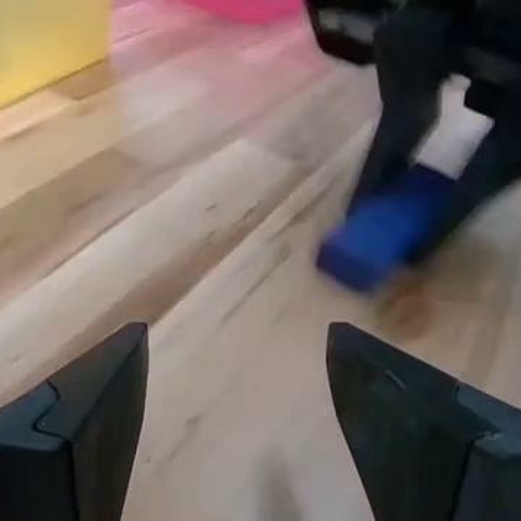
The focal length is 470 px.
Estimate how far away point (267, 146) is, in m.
0.238
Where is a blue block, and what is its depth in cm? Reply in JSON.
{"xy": [368, 246], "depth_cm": 16.8}
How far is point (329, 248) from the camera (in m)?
0.172
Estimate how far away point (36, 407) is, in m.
0.066
